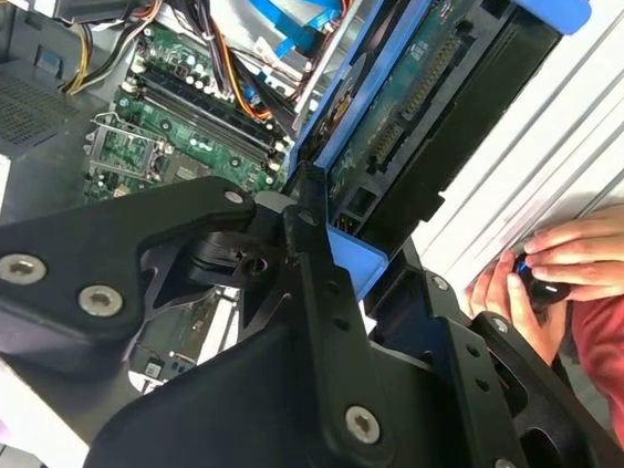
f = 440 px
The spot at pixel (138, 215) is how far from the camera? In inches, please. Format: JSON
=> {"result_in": 3.4}
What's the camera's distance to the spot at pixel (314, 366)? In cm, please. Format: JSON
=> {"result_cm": 6.8}
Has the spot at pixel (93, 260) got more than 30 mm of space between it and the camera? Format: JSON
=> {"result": true}
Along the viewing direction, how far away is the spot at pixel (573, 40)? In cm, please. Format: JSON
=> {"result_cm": 38.8}
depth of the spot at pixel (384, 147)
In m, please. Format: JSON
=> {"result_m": 0.120}
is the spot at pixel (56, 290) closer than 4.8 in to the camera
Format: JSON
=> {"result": true}
